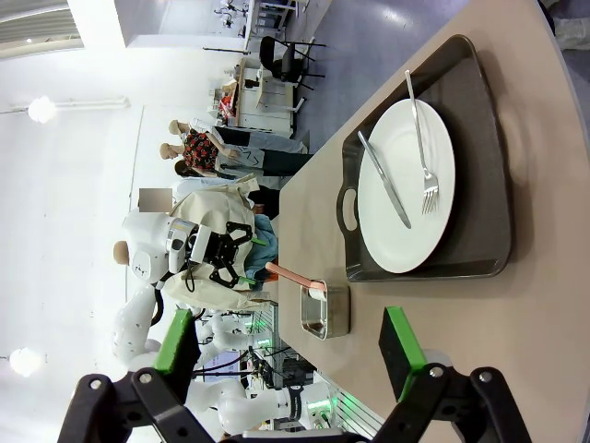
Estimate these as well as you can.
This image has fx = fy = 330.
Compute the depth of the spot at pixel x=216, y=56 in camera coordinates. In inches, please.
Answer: 159.7 inches
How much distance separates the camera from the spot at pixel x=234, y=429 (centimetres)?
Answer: 93.1 centimetres
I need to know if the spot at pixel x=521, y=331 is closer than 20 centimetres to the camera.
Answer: no
